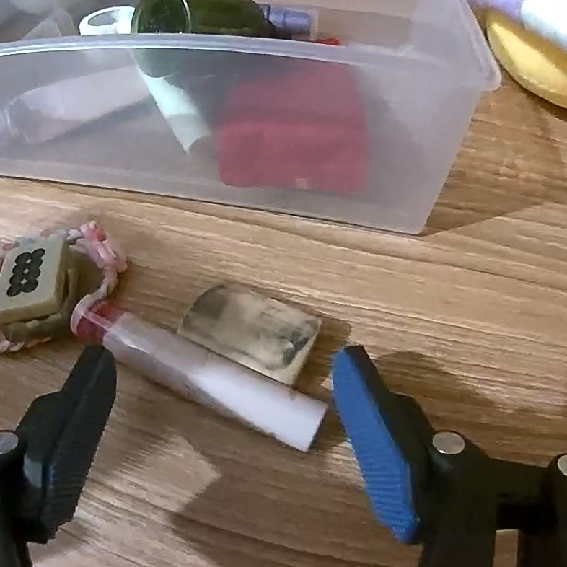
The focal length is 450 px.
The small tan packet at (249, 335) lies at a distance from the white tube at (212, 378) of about eighteen millimetres.
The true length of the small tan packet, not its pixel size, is thirty-nine millimetres.
